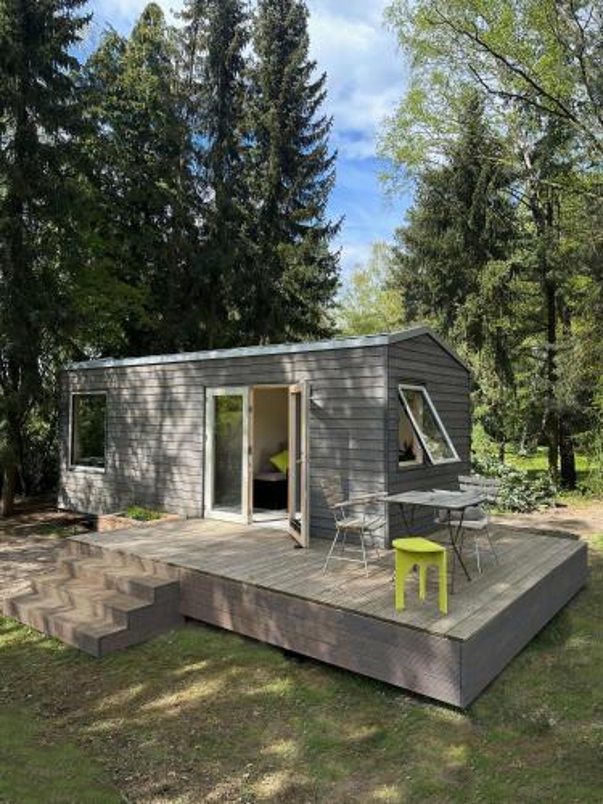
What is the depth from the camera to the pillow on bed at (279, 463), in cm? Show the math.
Edges: (286, 449), (286, 474)
Physical size across the view ~ 37.5 cm
Size in pixels = 474 - 449 = 25 px
Focal length ~ 570 px
Distance from the camera = focal length * physical size / size in pixels = 570 * 37.5 / 25 = 855.0 cm
